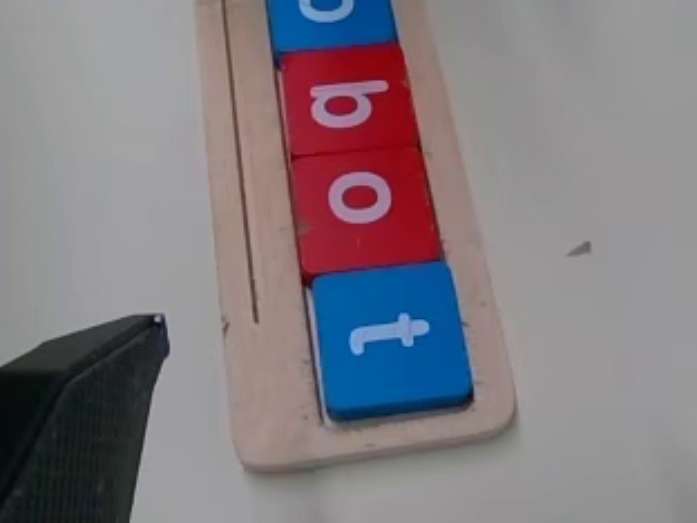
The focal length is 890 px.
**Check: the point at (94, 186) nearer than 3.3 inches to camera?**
no

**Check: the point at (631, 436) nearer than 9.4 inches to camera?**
yes

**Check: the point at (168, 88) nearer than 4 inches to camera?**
no

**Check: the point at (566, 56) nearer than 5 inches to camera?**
no

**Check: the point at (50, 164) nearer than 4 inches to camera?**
no

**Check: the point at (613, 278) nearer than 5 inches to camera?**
no

